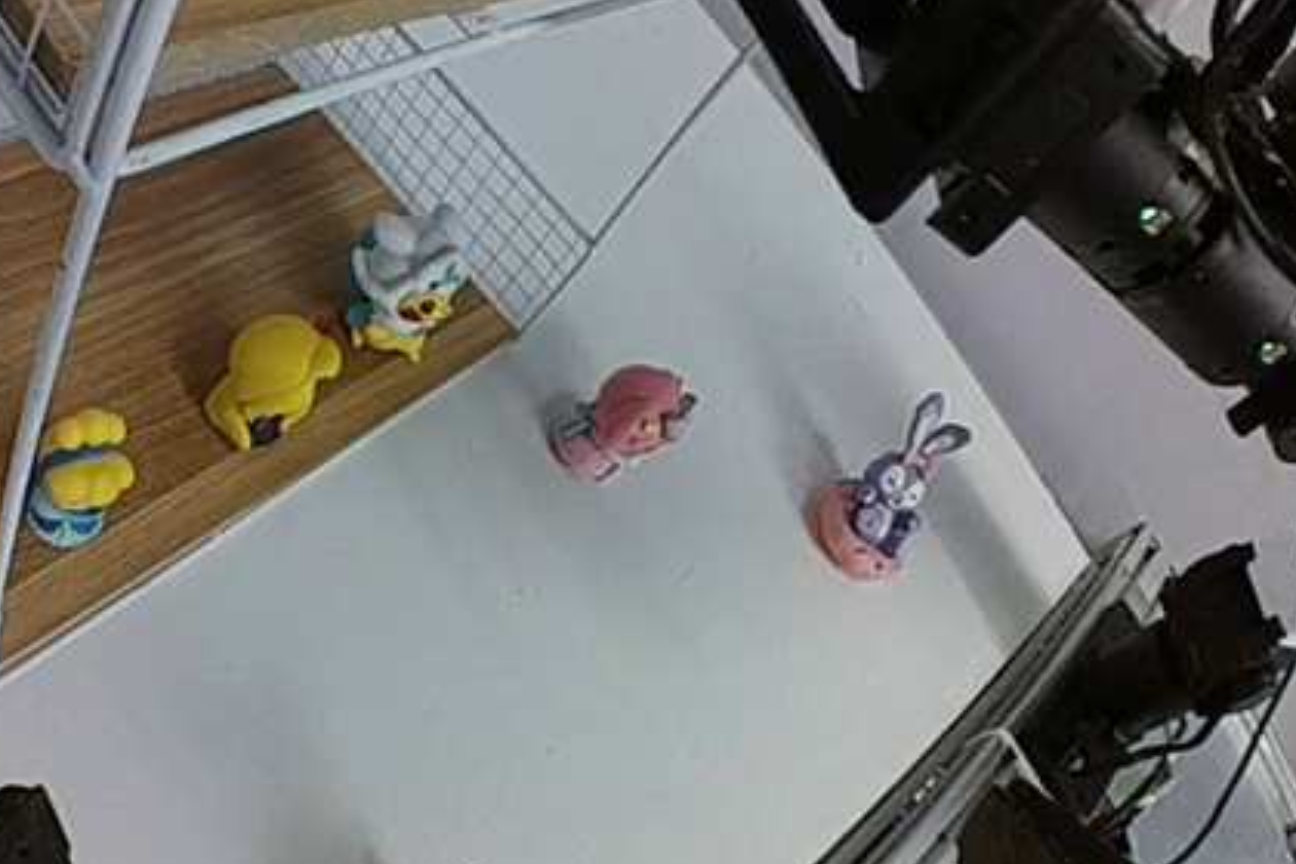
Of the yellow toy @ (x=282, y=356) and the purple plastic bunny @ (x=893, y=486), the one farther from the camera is the purple plastic bunny.
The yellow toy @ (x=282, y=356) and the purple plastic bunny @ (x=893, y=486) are 13.5 inches apart.
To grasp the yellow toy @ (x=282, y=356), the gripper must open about 1.4 inches.
